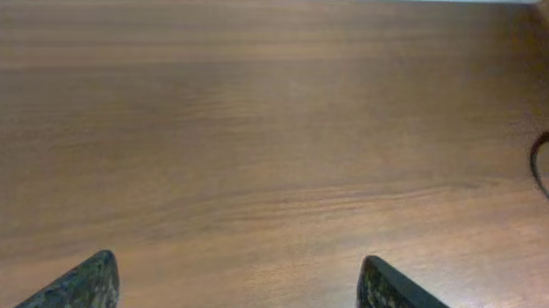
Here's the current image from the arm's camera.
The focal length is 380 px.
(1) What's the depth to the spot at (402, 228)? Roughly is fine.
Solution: The spot at (402, 228) sits about 60 centimetres away.
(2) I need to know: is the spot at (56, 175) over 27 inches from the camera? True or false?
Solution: False
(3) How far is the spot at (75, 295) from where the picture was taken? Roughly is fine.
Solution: Roughly 7 centimetres from the viewpoint.
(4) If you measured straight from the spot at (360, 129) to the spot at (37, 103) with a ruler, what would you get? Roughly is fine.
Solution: Around 51 centimetres.
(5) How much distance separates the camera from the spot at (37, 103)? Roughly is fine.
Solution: Roughly 50 centimetres.
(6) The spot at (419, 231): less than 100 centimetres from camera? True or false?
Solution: True
